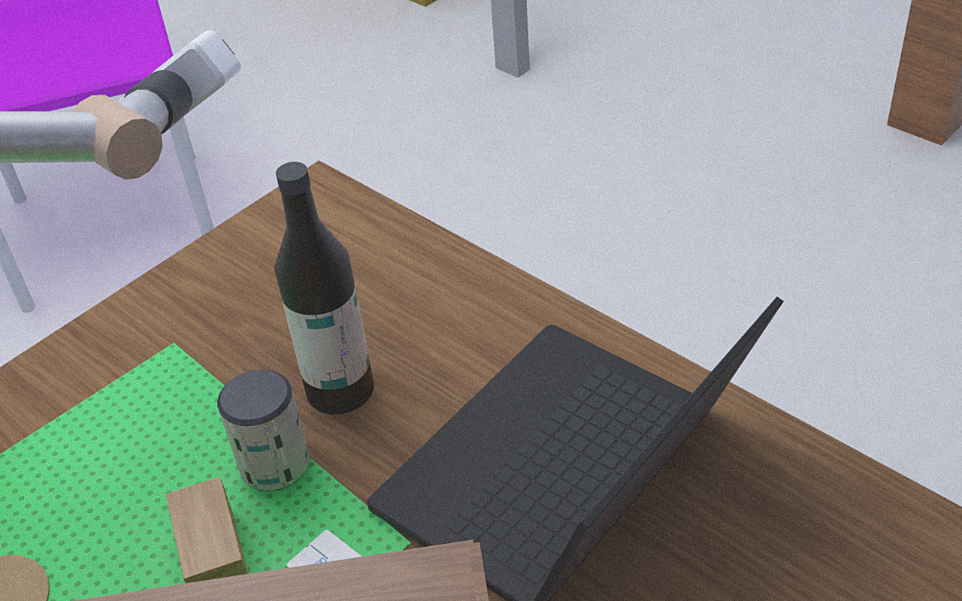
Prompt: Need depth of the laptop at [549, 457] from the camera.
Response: 1200mm

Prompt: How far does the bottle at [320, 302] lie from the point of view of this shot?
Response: 1170mm

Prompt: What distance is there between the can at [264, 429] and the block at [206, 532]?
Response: 110mm

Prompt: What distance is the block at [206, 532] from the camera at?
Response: 1110mm

